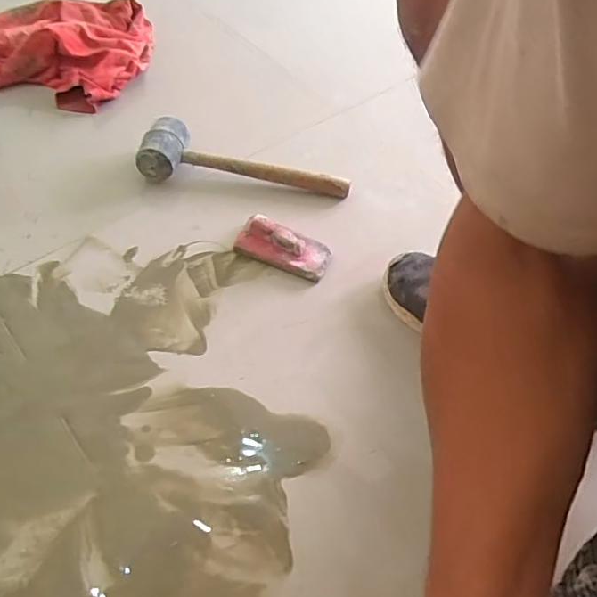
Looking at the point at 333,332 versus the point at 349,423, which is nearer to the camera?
the point at 349,423

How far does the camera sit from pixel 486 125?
0.264 metres

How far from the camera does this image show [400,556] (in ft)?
1.696

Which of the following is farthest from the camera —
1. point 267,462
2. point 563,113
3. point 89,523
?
point 267,462

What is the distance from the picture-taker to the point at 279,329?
25.10 inches

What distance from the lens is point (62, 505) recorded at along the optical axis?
0.502 m

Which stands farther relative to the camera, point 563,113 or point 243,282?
point 243,282

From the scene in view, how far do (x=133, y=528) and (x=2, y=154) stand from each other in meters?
0.556

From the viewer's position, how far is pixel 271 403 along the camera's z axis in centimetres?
58.3

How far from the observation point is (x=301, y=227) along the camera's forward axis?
726 millimetres

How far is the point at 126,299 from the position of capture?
633mm

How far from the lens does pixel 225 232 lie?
2.315ft

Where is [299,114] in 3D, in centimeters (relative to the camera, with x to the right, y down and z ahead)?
(0.5, -66.1, 190.2)

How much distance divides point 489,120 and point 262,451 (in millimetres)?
400

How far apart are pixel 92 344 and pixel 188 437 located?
152 mm

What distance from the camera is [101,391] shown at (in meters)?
0.564

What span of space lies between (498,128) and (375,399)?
1.277 feet

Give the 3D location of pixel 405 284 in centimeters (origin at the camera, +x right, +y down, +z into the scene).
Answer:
(12.9, -1.7, 65.1)

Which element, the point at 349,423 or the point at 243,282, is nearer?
the point at 349,423

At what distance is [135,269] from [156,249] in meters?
0.037

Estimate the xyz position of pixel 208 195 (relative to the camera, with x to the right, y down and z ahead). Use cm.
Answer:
(-12.8, -14.6, 75.2)

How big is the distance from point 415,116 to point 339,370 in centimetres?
47.0

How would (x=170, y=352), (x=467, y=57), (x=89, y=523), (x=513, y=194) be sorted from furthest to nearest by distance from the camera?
(x=170, y=352), (x=89, y=523), (x=467, y=57), (x=513, y=194)
